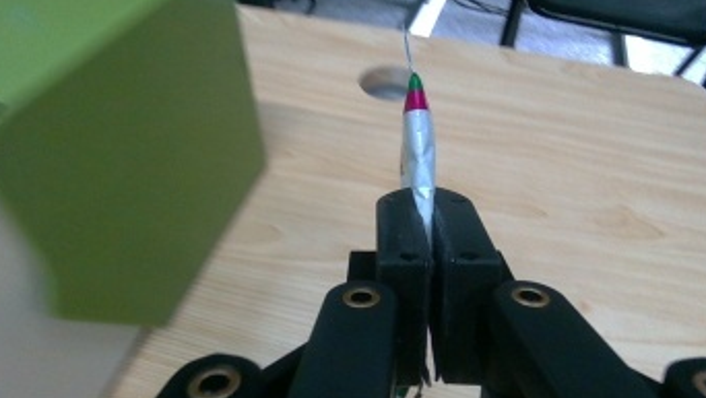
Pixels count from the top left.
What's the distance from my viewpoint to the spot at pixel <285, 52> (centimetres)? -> 38.3 centimetres
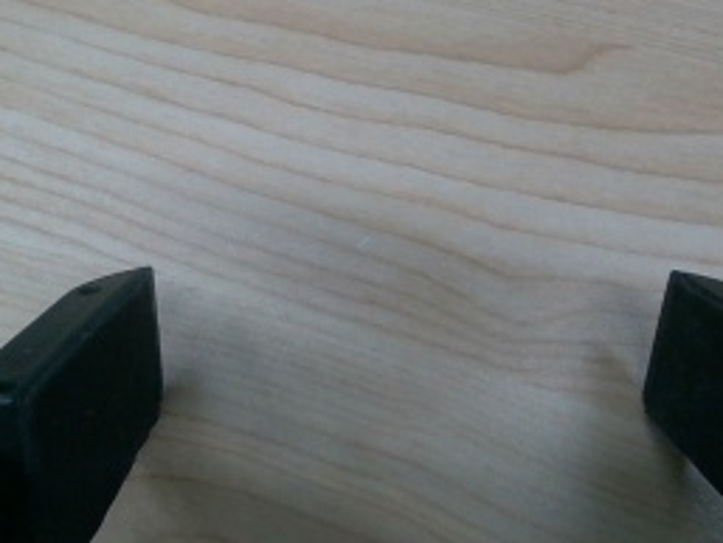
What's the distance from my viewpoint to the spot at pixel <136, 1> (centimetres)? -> 14.6 centimetres
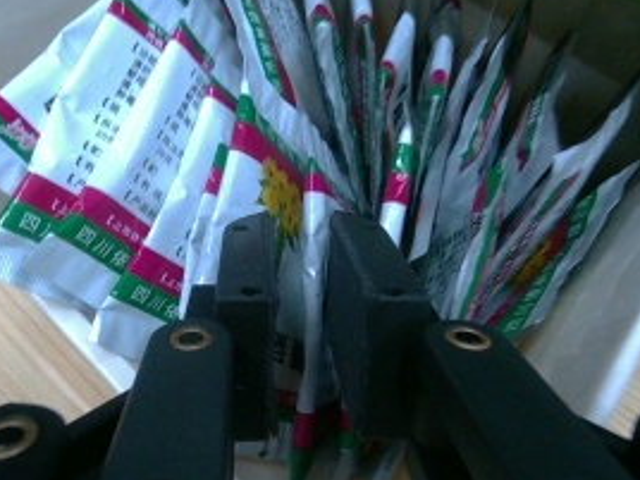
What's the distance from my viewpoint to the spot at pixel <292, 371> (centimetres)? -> 9.5 centimetres
